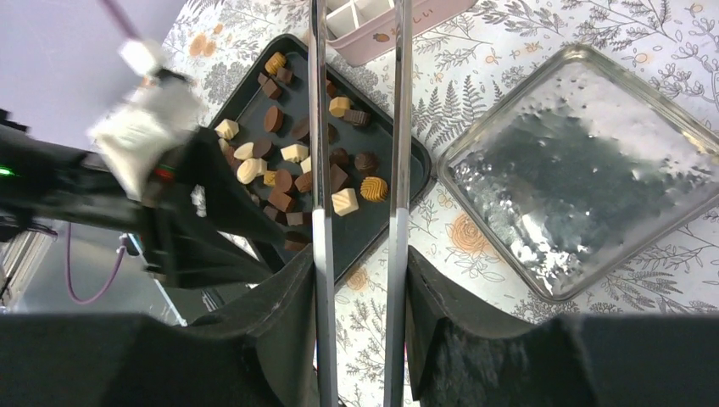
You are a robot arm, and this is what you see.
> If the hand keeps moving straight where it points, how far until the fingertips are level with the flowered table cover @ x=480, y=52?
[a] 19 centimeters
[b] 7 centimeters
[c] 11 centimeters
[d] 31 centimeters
d
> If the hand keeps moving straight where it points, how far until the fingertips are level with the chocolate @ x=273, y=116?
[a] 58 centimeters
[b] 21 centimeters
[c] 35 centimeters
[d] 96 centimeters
c
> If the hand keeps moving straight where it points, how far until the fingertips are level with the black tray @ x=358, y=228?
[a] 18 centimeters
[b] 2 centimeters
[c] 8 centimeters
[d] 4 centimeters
a
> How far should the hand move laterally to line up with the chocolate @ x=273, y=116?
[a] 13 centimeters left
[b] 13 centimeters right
a
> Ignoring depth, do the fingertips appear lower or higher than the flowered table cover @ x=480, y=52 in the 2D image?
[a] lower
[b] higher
a
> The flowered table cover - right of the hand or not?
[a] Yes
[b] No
a
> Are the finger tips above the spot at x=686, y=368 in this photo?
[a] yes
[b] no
a
